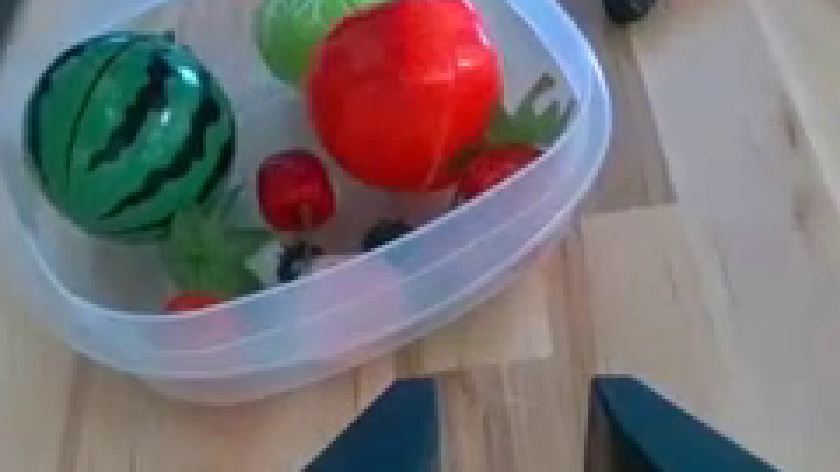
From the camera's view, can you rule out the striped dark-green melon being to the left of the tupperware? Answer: no
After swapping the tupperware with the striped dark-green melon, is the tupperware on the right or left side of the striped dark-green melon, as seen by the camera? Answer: left
